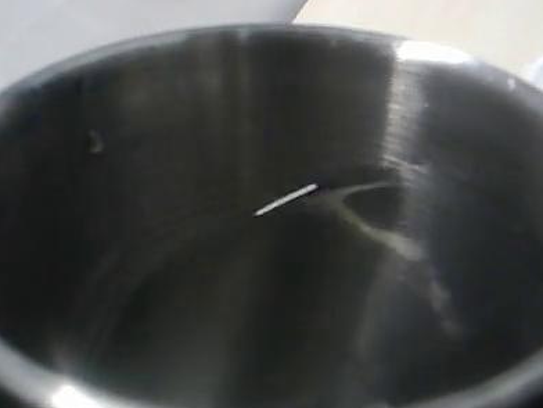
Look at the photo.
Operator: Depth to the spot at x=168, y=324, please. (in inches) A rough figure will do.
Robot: Maybe 6 inches.
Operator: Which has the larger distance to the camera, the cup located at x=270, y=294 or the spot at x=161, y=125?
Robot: That's the cup located at x=270, y=294.
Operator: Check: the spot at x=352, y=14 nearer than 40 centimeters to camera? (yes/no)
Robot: no
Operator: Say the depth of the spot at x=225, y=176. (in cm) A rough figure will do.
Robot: Looks like 14 centimeters.
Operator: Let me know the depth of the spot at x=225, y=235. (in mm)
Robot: Depth: 149 millimeters.
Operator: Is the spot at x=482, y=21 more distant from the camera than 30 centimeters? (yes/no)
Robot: yes
